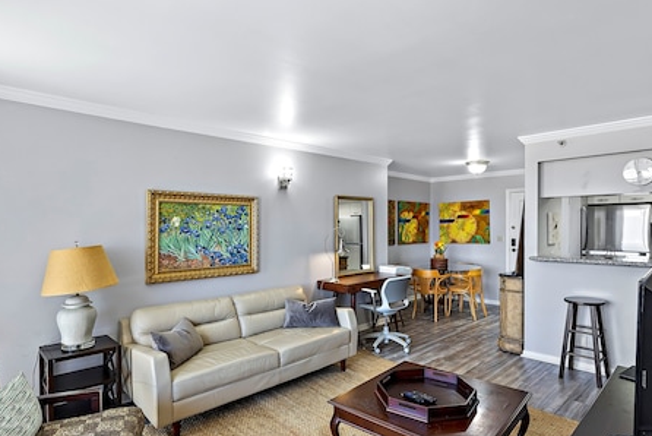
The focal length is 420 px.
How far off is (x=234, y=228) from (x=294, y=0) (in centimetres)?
270

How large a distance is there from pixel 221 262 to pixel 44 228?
147 centimetres

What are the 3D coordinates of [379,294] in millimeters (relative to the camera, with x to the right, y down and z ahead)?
(639, 917, 4970)

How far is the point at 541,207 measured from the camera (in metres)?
4.35

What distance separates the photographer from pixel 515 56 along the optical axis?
7.76 ft

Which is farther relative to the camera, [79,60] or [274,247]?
[274,247]

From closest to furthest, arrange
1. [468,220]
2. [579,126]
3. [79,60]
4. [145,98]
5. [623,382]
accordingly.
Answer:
[623,382] → [79,60] → [145,98] → [579,126] → [468,220]

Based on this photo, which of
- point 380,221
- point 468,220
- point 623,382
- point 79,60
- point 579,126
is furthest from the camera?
point 468,220

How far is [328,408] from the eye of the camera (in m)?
3.21

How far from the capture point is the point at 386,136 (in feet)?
14.5

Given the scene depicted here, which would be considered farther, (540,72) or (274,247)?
(274,247)

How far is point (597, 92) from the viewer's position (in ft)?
9.76

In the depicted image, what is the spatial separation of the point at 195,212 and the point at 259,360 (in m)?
1.50

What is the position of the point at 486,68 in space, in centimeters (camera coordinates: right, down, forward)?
(97, -90, 254)

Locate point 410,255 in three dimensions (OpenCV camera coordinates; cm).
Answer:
(149, 66, 739)

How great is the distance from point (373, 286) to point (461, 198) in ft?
11.2

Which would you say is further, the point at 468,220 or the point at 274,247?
the point at 468,220

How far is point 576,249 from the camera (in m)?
4.72

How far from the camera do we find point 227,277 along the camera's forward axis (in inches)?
163

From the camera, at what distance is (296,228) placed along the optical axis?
476cm

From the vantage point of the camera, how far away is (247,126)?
3.98 meters

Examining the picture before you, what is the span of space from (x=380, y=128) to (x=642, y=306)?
316 cm

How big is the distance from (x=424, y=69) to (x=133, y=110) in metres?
2.36
